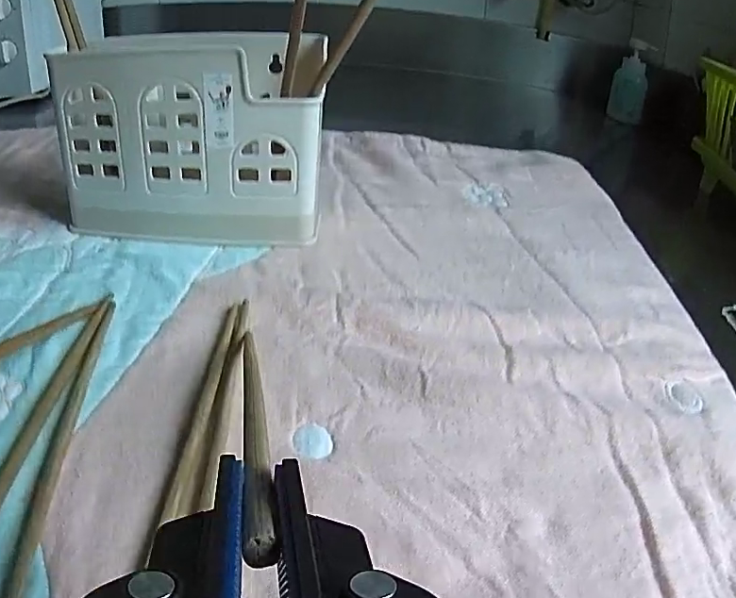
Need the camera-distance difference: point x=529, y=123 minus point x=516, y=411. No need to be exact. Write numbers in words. fifty-five centimetres
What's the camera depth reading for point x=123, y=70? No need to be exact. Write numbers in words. thirty-four centimetres
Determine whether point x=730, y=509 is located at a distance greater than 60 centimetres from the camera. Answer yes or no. no
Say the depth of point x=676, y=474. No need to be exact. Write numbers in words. twenty-seven centimetres
